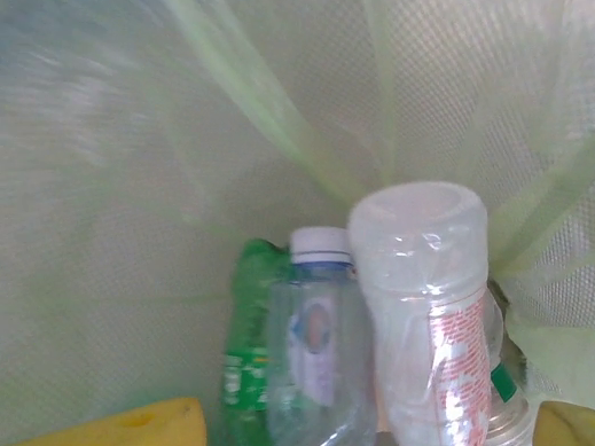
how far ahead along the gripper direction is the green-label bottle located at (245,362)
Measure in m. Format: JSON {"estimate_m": 0.130}
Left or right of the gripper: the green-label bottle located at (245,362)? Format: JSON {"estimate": "left"}
